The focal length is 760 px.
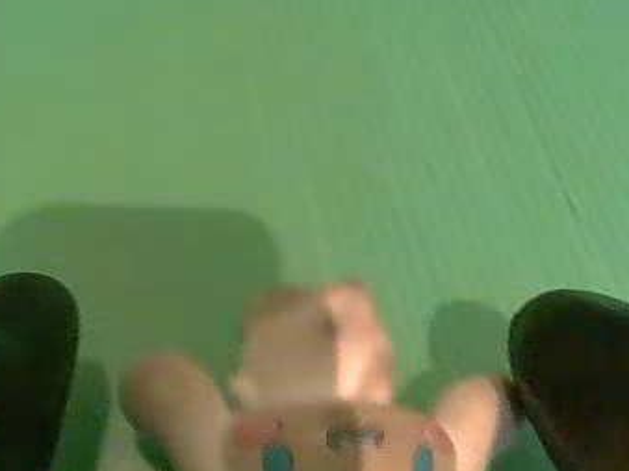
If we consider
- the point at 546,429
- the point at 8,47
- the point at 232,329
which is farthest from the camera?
the point at 8,47

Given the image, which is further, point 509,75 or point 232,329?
point 509,75

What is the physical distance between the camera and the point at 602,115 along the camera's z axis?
15.3 cm

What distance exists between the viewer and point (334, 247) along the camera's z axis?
0.441 ft

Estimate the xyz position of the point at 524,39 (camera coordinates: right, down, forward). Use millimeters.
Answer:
(43, -40, 161)

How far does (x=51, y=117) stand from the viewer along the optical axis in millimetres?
142

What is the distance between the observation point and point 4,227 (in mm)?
130

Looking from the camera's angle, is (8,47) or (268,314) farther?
(8,47)

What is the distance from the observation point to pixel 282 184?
5.49 inches

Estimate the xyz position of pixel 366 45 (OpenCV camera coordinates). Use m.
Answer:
(0.010, -0.039, 0.157)

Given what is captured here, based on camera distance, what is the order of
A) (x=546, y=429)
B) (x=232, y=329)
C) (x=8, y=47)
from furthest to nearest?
(x=8, y=47) > (x=232, y=329) > (x=546, y=429)

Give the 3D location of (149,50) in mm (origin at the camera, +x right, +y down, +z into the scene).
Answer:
(-34, -37, 151)

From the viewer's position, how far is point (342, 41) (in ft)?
0.51

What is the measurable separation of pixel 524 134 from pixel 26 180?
0.09 m

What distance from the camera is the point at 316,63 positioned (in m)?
0.15

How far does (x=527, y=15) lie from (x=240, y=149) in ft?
0.23

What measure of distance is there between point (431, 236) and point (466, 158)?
19 millimetres

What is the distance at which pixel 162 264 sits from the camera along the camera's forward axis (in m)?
0.13

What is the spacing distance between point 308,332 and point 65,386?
0.04 meters

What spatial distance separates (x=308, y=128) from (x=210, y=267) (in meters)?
0.04

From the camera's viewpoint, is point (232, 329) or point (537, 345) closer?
point (537, 345)

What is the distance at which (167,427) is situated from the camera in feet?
0.33

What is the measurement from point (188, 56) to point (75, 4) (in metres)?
0.03
